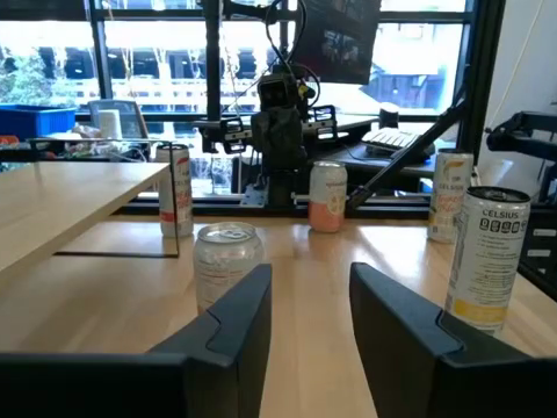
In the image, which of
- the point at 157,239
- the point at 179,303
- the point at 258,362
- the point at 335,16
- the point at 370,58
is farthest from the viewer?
the point at 370,58

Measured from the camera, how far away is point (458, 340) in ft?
0.203

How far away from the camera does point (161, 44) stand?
321.2 cm

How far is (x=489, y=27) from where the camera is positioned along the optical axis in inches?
25.70

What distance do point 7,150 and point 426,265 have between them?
2.202 metres

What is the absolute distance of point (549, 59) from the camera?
285.5cm

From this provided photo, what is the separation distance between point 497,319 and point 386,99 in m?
3.375

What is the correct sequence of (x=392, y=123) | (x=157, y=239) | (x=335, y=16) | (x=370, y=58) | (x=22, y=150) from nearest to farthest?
(x=157, y=239), (x=335, y=16), (x=370, y=58), (x=22, y=150), (x=392, y=123)

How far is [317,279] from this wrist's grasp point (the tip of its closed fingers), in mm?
418

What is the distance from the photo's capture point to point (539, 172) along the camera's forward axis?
321.8 centimetres

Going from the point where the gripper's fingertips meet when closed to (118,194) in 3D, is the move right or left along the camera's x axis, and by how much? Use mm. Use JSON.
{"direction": "left", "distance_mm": 169}

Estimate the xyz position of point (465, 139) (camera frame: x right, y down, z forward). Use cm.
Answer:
(36.0, -13.3, 72.5)

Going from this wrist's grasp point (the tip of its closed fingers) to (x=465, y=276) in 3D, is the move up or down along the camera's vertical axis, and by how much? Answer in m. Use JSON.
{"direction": "down", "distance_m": 0.048}

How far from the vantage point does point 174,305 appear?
1.466 ft

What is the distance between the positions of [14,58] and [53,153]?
1868 mm

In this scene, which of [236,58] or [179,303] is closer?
[179,303]

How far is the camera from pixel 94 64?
10.623 feet

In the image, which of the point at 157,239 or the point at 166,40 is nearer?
the point at 157,239

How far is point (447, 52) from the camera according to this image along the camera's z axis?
3.372 meters

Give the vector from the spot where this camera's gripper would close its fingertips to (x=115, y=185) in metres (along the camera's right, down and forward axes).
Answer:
(-0.188, -0.046, 0.300)

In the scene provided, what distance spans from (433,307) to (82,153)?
222.8 centimetres

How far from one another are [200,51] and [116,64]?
740 mm

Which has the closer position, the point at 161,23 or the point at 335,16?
the point at 335,16

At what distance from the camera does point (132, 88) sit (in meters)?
3.300

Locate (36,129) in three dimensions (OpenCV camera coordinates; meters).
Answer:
(-1.451, -0.476, 2.216)

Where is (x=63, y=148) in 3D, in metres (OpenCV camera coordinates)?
(-1.206, -0.341, 2.076)

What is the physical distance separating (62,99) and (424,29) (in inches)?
128.30
